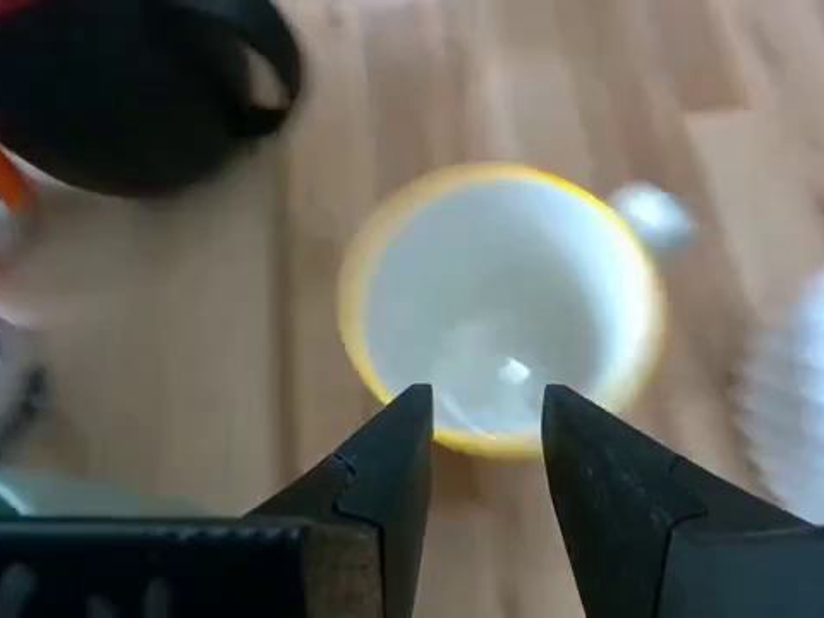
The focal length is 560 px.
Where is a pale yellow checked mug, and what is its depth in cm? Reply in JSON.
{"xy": [500, 284], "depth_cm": 18.9}
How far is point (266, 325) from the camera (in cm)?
22.9
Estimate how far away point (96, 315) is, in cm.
23.8
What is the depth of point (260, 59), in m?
0.208
